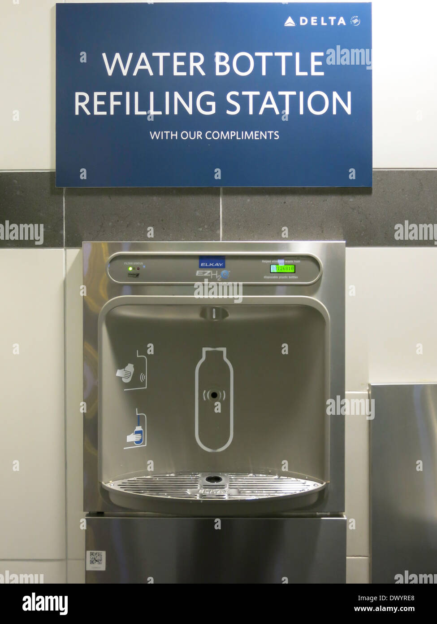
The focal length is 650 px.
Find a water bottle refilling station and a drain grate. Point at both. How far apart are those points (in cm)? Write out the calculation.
Water bottle refilling station: pixel (215, 411), depth ≈ 115.0 cm
Drain grate: pixel (214, 485), depth ≈ 111.7 cm
Offset in the image plane ≈ 12.3 cm
Depth offset = 115.0 - 111.7 = 3.3 cm
Total distance = √(offset in the image plane² + depth offset²) = √(12.3² + 3.3²) = 12.7 cm
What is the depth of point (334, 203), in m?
1.200
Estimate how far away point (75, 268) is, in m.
1.209
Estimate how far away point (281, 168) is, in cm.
119.1
